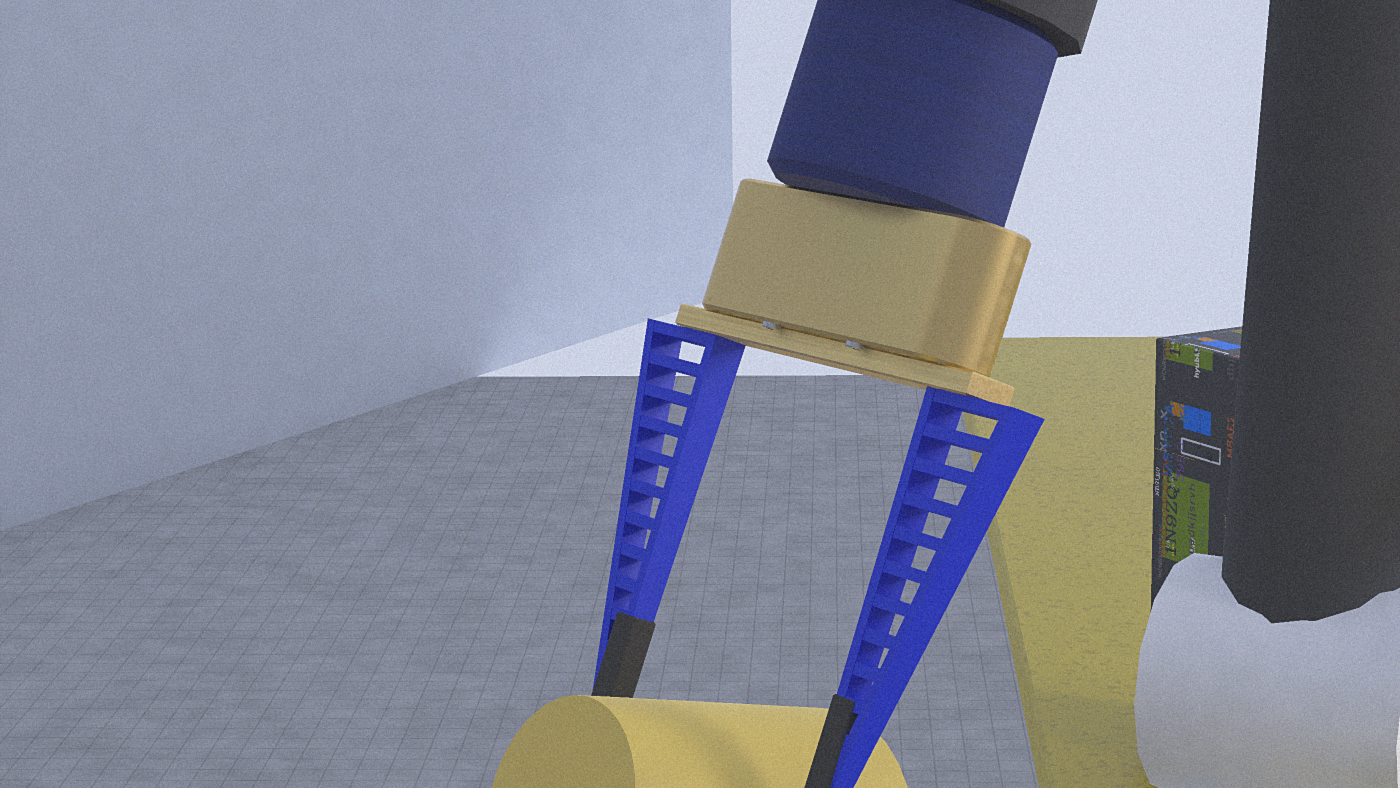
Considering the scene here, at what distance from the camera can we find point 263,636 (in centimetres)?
393.0

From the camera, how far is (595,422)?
5.171 meters

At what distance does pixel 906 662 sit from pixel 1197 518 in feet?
2.166

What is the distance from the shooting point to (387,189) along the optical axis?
5.269 m

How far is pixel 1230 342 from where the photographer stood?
52.82 inches

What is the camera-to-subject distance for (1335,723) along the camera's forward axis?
1.111m

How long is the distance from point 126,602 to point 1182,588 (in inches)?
122.32

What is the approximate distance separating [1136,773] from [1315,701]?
25.6 cm

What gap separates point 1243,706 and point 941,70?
47.4 centimetres

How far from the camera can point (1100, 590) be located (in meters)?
1.662

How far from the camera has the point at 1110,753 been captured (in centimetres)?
139.1

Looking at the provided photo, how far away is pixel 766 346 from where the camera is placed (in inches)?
30.21

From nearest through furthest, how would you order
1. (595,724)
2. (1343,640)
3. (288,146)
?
(595,724) → (1343,640) → (288,146)

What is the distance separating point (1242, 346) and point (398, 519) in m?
3.447

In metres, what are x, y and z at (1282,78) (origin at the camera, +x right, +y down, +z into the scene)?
(0.225, -0.122, 1.131)

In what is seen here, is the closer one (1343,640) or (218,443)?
(1343,640)

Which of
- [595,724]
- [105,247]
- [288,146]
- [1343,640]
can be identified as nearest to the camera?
[595,724]

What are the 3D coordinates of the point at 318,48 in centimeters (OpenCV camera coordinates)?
(-65.8, -59.6, 505.7)

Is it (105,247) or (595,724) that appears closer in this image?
(595,724)

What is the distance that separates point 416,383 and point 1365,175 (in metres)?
4.359

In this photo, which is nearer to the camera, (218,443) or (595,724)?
(595,724)

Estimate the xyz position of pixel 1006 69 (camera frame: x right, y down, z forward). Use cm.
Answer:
(7.7, -8.1, 73.4)

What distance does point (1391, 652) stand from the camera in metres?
1.108
